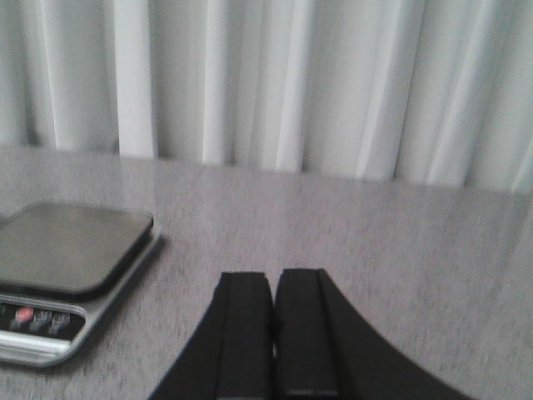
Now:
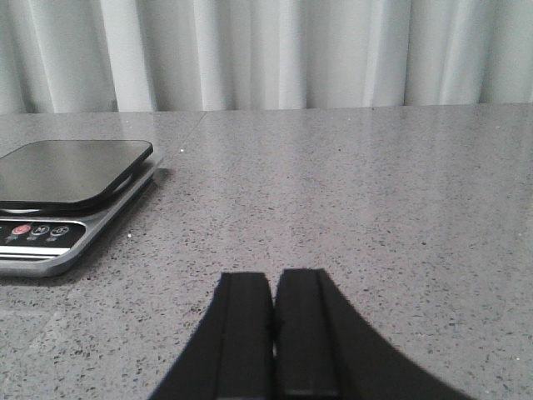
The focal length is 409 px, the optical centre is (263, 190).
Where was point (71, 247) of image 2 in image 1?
[71, 340]
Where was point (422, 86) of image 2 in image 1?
[412, 163]
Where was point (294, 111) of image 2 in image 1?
[290, 175]
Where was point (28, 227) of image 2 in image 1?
[31, 311]
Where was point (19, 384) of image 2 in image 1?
out of view
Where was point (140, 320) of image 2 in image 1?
out of view
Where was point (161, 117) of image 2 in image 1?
[161, 168]
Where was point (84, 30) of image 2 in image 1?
[96, 75]
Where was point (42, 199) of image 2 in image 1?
[45, 282]
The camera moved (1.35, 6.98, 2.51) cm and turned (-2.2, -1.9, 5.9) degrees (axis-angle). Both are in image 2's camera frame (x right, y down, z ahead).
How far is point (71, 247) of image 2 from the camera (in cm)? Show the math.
In image 1: (71, 340)
Lens distortion: small
Corrected for the turn = (71, 340) rotated by (2.2, 1.9, -5.9) degrees = (105, 338)
Disparity in y = 338 − 247 = 91 px
Pixels from centre = 338 − 190 = 148 px
Depth = (focal length × move down − pixels from centre × move ahead) ÷ disparity = (409 × 6.98 − 148 × 2.51) ÷ 91 = (2854.82 − 371.48) ÷ 91 = 2483.34 ÷ 91 = 27.3 cm
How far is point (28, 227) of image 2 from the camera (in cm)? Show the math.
In image 1: (31, 311)
Lens distortion: small
Corrected for the turn = (31, 311) rotated by (2.2, 1.9, -5.9) degrees = (63, 314)
Disparity in y = 314 − 227 = 87 px
Pixels from centre = 314 − 190 = 124 px
Depth = (focal length × move down − pixels from centre × move ahead) ÷ disparity = (409 × 6.98 − 124 × 2.51) ÷ 87 = (2854.82 − 311.24) ÷ 87 = 2543.58 ÷ 87 = 29.2 cm
